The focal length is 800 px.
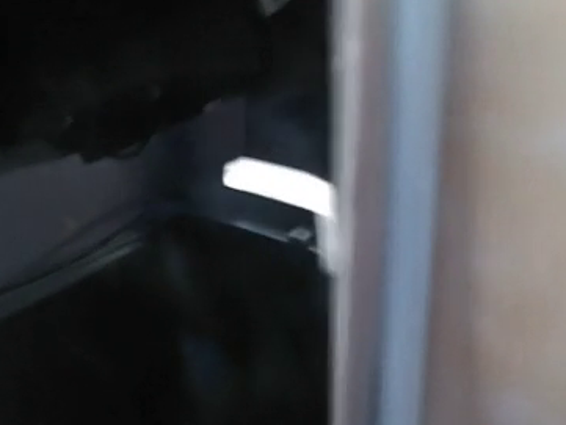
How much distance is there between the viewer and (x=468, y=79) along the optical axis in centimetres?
8.2

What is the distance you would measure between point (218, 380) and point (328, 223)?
0.079 ft

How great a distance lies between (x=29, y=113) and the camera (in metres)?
0.096

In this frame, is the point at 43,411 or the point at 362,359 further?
the point at 43,411

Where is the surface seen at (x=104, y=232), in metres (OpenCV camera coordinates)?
(-0.022, 0.002, 0.095)

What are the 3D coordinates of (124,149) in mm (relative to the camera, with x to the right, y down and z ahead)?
(-18, -7, 91)

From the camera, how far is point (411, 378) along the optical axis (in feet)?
0.292

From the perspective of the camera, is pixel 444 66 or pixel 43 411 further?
pixel 43 411

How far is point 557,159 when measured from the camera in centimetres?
7.9

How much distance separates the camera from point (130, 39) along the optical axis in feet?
0.284

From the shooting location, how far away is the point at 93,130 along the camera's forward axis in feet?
0.303

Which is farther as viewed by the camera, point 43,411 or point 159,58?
point 43,411

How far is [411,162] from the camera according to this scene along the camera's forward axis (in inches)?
3.23

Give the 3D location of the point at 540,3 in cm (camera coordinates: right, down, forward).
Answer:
(2.5, -2.1, 7.6)

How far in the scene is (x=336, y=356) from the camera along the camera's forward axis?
0.281 ft

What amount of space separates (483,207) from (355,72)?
0.065 feet

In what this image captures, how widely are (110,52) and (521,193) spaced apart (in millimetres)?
47

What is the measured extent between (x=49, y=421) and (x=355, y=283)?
0.053 meters

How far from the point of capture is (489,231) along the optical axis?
0.084 metres

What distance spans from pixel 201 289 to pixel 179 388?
14 mm
